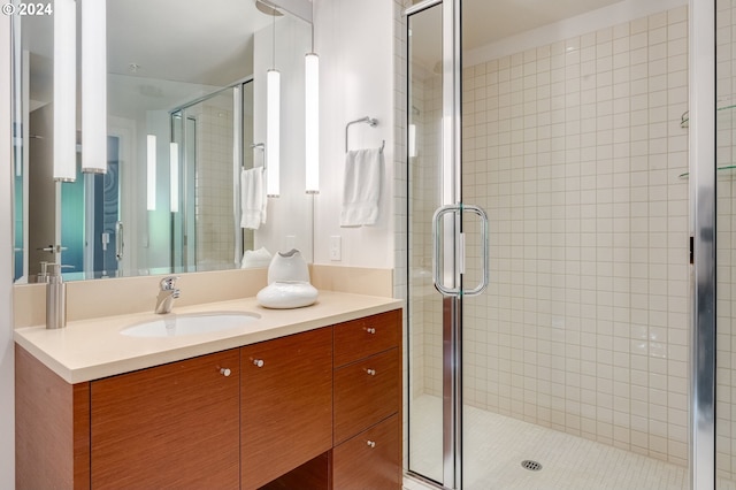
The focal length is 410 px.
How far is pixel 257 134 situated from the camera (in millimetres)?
1960

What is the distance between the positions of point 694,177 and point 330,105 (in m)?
1.57

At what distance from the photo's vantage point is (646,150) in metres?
2.15

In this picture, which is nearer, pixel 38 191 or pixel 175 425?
pixel 175 425

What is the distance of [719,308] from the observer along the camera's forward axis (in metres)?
1.34

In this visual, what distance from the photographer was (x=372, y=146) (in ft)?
6.46

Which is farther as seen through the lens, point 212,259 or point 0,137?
point 212,259

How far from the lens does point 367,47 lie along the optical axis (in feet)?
6.49

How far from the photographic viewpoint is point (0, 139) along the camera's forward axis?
1.27 m

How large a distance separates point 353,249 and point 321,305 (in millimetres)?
429

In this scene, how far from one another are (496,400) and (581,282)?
0.89m

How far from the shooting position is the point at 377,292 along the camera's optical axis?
6.29 feet

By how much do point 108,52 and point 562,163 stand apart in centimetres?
228

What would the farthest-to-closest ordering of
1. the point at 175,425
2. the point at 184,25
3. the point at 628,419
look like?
the point at 628,419 → the point at 184,25 → the point at 175,425

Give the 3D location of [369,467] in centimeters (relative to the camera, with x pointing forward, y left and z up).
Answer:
(165, -1, -89)

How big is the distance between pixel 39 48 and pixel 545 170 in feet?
7.91

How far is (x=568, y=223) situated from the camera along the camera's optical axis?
2.39 metres

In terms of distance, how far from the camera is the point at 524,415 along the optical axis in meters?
2.51

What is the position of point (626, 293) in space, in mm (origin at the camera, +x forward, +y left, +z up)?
(2234, -1401, -265)

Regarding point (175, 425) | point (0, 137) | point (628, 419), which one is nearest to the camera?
point (175, 425)

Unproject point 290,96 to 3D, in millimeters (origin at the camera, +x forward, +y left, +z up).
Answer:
(2107, 397, 762)

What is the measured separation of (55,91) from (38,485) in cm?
116

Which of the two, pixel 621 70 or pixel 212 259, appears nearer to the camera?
pixel 212 259
